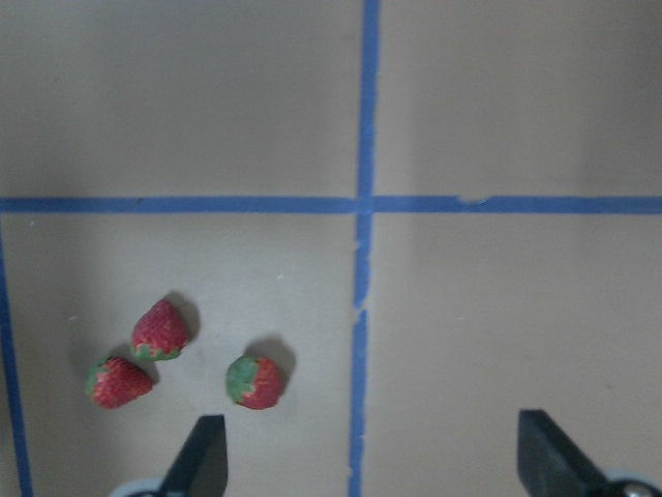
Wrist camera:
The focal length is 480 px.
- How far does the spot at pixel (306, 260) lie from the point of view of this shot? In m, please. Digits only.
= 0.287
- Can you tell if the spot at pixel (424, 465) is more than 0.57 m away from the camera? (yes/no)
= No
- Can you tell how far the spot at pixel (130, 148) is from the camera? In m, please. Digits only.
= 0.286
